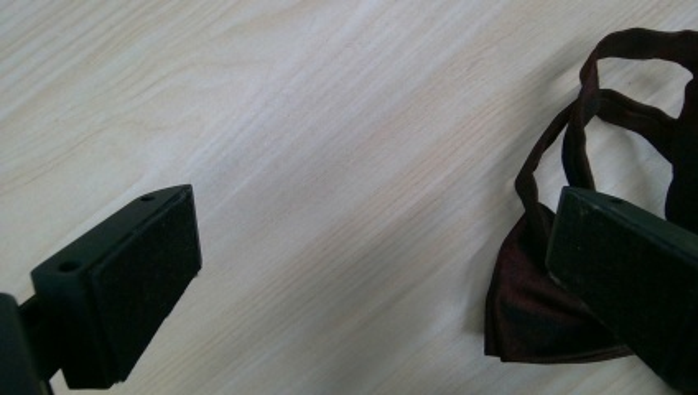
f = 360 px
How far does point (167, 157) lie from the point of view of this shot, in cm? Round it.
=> 15
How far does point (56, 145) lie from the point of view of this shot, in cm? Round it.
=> 15
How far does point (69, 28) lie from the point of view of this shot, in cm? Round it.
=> 16
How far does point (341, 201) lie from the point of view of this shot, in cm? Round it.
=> 14
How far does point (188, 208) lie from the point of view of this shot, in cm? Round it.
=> 9
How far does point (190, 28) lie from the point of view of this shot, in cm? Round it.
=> 15
